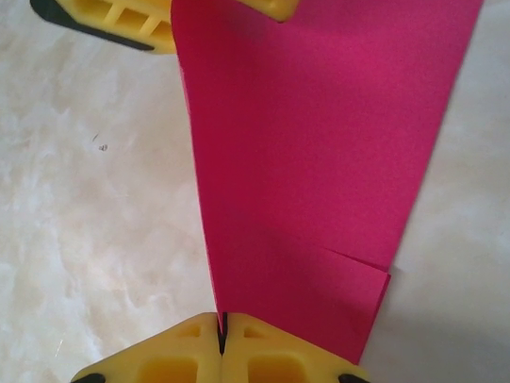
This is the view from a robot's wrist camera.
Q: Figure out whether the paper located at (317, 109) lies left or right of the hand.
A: Right, as far as I can tell.
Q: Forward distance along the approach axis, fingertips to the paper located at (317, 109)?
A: Around 0.051 metres forward.
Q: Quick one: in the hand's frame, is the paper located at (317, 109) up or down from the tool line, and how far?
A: It's 0.045 metres up in the gripper's frame.
